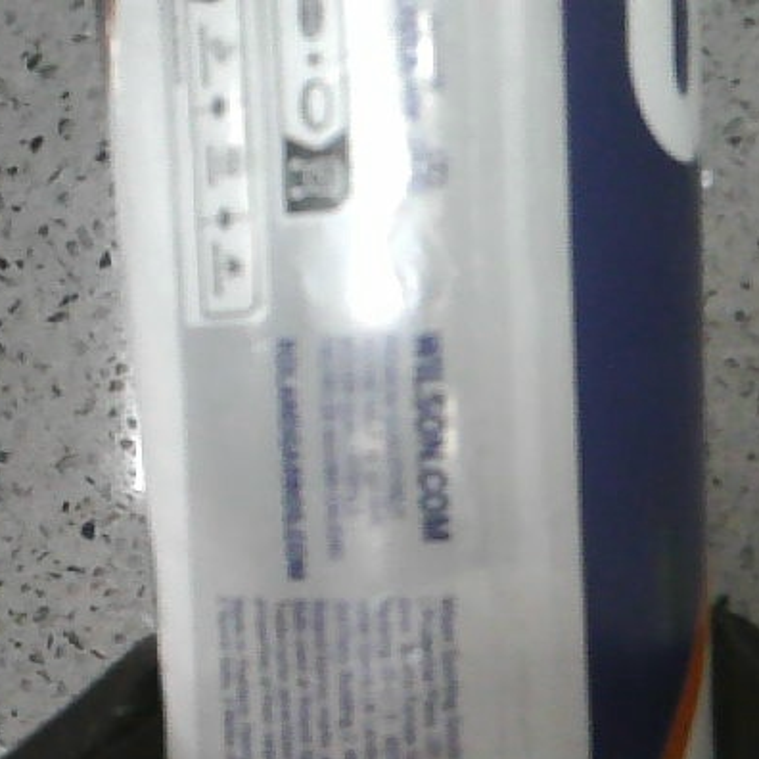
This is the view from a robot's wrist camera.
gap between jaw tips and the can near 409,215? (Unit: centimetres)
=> approx. 6.4 centimetres
